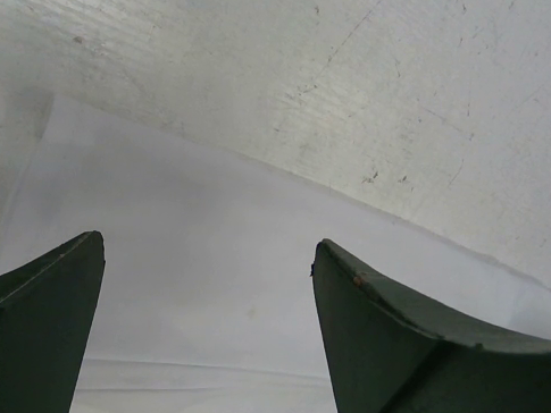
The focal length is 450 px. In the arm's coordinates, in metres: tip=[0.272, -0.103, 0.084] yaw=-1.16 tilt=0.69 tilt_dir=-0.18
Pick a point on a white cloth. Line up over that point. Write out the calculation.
White cloth: at (205, 368)
Going straight down, the gripper lands at: (150, 186)
Gap right in the image: about 0.027 m
Gap up in the image: about -0.118 m
Image right, in the arm's axes = (cos(yaw), sin(yaw)) = (cos(-1.16), sin(-1.16)) = (0.399, -0.917)
Image up, in the arm's axes = (-sin(yaw), cos(yaw)) = (0.917, 0.399)
Move = gap right * image right + gap up * image up = 0.027 * (0.399, -0.917) + (-0.118) * (0.917, 0.399) = (-0.097, -0.072) m
New position = tip + move = (0.272, -0.103) + (-0.097, -0.072) = (0.175, -0.175) m
Length of the move = sqrt((-0.097)^2 + (-0.072)^2) = 0.121 m
Already lined up (within 0.02 m)? 0.121 >= 0.02, so no
